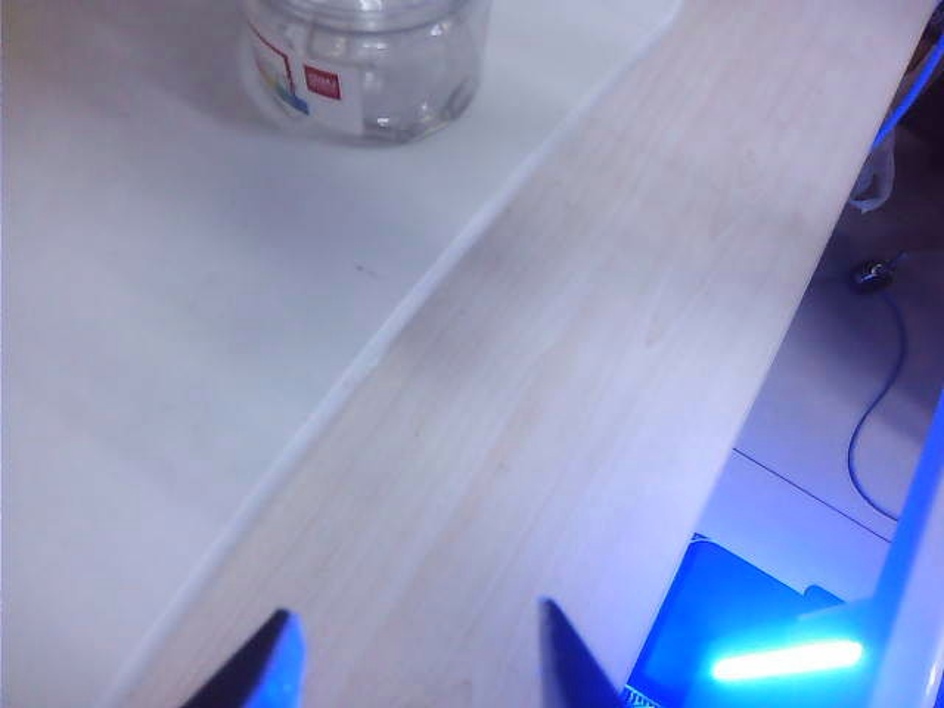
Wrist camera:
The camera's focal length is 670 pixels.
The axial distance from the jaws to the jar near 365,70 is 8 inches.
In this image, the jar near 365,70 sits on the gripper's left.
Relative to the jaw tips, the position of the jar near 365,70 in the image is higher.
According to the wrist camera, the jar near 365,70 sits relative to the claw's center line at 2 inches up.
